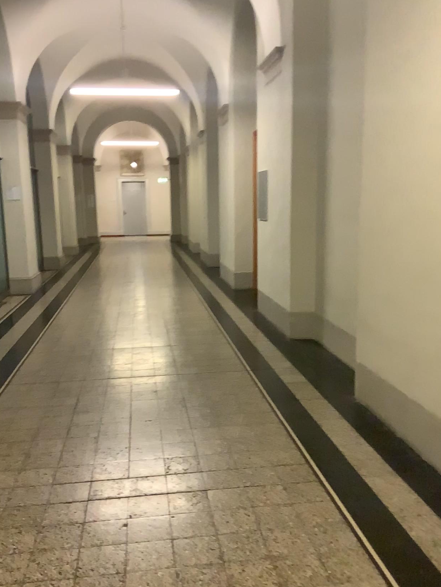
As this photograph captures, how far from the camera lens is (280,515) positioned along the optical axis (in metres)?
2.68

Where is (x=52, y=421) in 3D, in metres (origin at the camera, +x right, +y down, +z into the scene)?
(-1.14, 0.87, 3.83)

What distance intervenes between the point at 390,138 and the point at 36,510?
2.89 m

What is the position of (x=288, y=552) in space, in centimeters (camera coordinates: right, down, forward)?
(29, 109, 239)

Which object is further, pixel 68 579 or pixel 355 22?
pixel 355 22

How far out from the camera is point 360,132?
14.9ft

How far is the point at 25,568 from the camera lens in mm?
2299

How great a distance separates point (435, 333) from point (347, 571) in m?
1.36

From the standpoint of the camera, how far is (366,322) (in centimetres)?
417

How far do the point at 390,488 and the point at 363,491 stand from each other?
0.14m

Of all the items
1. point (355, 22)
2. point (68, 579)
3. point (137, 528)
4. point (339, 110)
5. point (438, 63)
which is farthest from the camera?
point (339, 110)

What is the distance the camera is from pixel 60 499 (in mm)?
2839

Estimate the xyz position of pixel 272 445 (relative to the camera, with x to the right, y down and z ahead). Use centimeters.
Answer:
(31, 93, 346)

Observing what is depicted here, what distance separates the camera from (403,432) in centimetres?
351

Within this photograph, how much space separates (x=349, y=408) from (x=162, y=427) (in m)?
1.33

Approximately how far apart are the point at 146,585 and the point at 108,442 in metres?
1.37

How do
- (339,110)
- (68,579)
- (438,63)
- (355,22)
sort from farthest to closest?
(339,110) → (355,22) → (438,63) → (68,579)

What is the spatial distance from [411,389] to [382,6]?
236 cm

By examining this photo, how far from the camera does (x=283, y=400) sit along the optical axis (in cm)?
422

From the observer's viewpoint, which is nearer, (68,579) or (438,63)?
(68,579)

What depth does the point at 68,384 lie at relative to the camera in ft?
15.1

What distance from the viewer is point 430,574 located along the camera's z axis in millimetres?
2242
